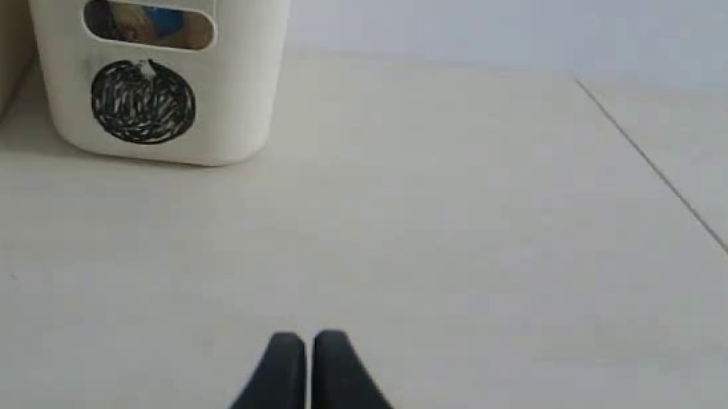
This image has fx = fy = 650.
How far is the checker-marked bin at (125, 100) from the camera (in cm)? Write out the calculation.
Real size ≈ 15.6 cm
Opposite edges: (37, 38), (283, 38)
Apparent size = 283 - 37 = 246 px
Distance = focal length · real size / apparent size = 650 · 15.6 / 246 = 41.2 cm
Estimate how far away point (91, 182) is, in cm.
44.5
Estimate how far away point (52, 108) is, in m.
0.456
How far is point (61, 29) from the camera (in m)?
0.405
